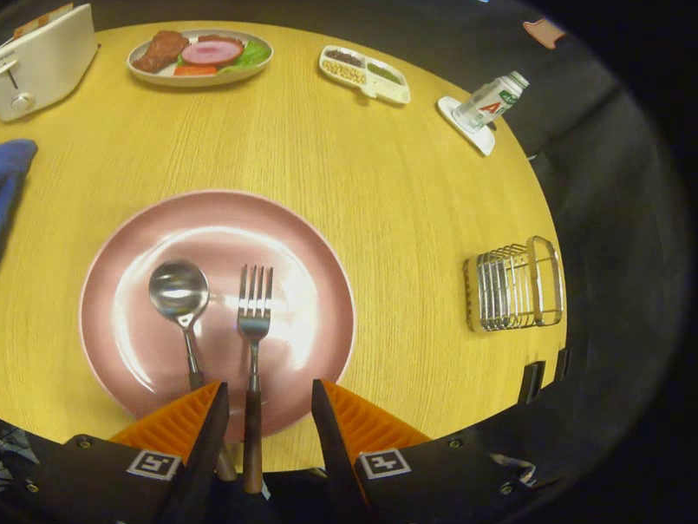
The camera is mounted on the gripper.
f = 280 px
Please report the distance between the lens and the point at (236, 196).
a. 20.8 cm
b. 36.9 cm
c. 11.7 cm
a
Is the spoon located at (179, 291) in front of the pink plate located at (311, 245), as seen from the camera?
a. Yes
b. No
a
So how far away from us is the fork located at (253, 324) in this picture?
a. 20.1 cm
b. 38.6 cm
a
